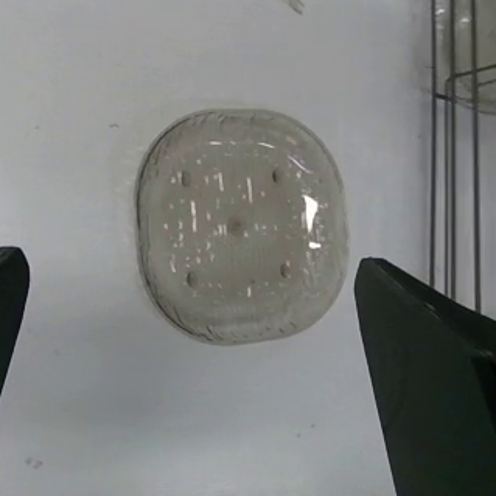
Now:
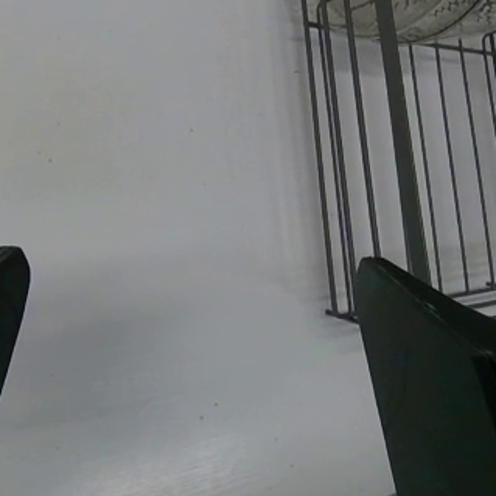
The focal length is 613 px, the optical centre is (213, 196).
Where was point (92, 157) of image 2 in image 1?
[234, 195]
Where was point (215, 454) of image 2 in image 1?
[307, 471]
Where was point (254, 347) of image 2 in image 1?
[353, 381]
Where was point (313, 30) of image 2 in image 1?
[440, 101]
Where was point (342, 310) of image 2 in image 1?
hidden
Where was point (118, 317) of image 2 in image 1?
[240, 335]
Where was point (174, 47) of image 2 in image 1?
[314, 106]
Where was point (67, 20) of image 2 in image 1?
[227, 77]
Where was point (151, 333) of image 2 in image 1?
[266, 353]
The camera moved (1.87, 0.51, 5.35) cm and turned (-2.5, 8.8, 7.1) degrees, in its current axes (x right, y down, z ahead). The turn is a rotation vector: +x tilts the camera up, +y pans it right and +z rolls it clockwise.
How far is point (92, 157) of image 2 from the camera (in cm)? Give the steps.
Match in image 1: (234, 195)
Lens distortion: small
With the camera's turn undone = (234, 195) rotated by (2.5, -8.8, -7.1) degrees = (138, 171)
Shift in x = 138 - 92 = 46 px
Pixels from centre = 138 - 213 = -75 px
Depth = (focal length × move right - pixels from centre × move ahead) / shift = (613 × 1.87 - (-75) × 5.35) / 46 = (1146.31 - (-401.25)) / 46 = 1547.56 / 46 = 33.6 cm
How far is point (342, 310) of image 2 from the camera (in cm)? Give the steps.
Match in image 1: hidden, so can't triangulate
Depth ≈ 41.1 cm
